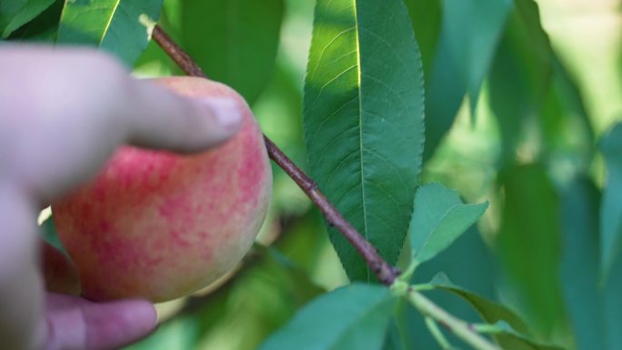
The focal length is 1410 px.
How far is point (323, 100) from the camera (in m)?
0.461
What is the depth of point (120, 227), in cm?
40.3
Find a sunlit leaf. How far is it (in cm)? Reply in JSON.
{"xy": [439, 220], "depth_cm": 42.4}
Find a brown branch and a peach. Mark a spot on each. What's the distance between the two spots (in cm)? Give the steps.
Brown branch: pixel (296, 176), depth ≈ 43.4 cm
Peach: pixel (168, 212), depth ≈ 40.1 cm
Difference across the image ≈ 3.7 cm
Depth difference = 43.4 - 40.1 = 3.3 cm
Distance = √(difference across the image² + depth difference²) = √(3.7² + 3.3²) = 5.0 cm
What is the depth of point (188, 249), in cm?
40.7
